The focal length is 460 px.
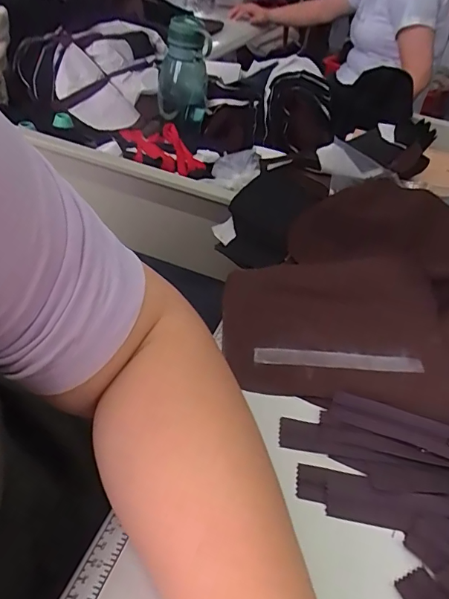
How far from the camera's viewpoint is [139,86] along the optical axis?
0.896 metres

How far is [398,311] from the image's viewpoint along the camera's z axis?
0.434 m

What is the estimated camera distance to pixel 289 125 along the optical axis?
901mm

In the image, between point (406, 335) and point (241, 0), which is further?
point (241, 0)

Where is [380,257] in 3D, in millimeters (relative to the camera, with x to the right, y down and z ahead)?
(164, -44, 482)

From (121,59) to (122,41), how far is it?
3.1 cm

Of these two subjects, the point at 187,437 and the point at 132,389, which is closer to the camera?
the point at 187,437

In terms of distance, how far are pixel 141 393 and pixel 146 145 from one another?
0.570 meters

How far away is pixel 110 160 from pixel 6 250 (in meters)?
0.458

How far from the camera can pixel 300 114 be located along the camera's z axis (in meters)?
0.865

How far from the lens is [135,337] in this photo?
285 millimetres

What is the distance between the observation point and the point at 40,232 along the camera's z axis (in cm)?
23.6

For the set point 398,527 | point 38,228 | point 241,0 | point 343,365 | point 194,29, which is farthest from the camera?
point 241,0

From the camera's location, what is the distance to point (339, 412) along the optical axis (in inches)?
13.98

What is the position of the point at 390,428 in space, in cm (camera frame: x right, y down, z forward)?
(12.5, 9.7, 34.6)

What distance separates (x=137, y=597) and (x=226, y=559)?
0.233 feet

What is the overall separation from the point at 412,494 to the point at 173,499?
0.568 feet

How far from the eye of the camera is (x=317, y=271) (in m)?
0.477

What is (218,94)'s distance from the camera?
0.902 meters

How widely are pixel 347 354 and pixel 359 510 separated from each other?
0.136 metres

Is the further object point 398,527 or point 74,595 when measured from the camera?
point 398,527

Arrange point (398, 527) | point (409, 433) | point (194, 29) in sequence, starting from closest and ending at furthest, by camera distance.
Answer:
point (398, 527), point (409, 433), point (194, 29)

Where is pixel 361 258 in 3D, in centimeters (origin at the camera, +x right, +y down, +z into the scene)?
(14.4, -4.3, 48.1)
